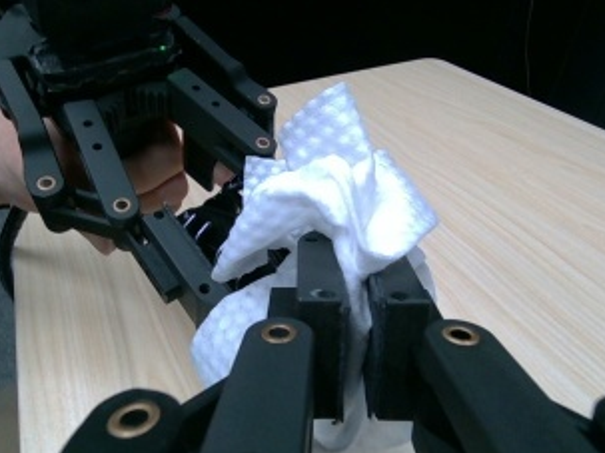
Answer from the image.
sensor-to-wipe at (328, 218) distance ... 87 mm
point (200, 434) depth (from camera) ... 60 mm
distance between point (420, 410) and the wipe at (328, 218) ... 38 mm
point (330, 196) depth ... 86 mm
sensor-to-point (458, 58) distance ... 1408 mm
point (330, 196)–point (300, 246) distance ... 12 mm
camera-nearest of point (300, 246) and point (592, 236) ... Point (300, 246)
